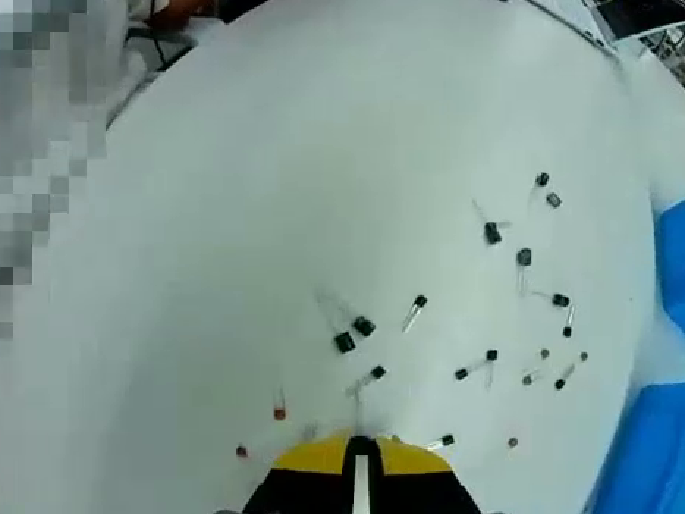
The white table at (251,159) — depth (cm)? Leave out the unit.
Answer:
15.6
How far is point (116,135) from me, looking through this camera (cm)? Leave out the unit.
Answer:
16.1
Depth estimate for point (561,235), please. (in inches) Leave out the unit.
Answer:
6.1
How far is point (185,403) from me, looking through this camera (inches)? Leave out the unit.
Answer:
4.5
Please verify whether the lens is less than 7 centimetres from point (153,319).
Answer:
No.
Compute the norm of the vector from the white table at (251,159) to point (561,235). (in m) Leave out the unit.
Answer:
0.184
